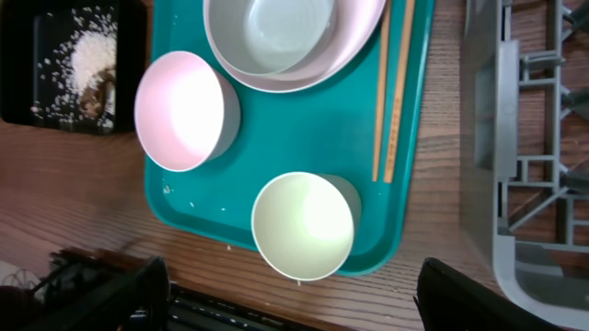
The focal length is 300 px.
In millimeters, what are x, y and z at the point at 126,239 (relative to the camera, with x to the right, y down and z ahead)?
(-230, 105, 413)

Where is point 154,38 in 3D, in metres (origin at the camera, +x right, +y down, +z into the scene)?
(-0.164, -0.150, 0.352)

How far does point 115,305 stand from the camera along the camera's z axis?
6.9 centimetres

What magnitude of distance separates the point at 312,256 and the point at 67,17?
500 mm

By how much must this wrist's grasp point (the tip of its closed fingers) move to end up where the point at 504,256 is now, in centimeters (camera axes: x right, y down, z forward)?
(10.6, 1.1, 5.2)

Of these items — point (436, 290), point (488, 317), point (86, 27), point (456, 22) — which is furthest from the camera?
point (86, 27)

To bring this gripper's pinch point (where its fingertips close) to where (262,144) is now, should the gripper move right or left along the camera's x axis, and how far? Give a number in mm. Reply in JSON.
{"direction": "left", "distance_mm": 30}

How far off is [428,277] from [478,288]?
0.019m

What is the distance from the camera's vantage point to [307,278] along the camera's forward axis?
0.206 meters

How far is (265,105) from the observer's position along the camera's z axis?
12.15 inches

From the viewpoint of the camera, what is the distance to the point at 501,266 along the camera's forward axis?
0.485ft

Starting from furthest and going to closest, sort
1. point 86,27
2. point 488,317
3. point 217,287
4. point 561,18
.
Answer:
point 86,27
point 217,287
point 561,18
point 488,317

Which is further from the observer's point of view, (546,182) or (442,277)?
(546,182)

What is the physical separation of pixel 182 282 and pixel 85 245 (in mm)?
200

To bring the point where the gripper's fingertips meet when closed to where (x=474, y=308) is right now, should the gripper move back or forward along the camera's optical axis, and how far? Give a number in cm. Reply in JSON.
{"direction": "back", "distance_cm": 2.8}

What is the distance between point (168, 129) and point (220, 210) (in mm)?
110

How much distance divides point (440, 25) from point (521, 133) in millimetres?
105

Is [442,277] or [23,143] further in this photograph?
[23,143]

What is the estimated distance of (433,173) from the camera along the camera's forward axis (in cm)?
24.9

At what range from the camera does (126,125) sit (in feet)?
1.211

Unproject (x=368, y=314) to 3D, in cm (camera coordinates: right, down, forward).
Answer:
(7.2, 14.2, 27.9)

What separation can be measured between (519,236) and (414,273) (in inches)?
3.34

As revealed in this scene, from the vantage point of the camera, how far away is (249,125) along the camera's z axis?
0.318m

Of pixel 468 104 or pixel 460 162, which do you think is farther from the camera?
pixel 460 162

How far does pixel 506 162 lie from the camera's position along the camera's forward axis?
0.472 ft

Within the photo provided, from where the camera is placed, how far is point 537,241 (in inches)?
8.56

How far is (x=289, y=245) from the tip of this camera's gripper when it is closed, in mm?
133
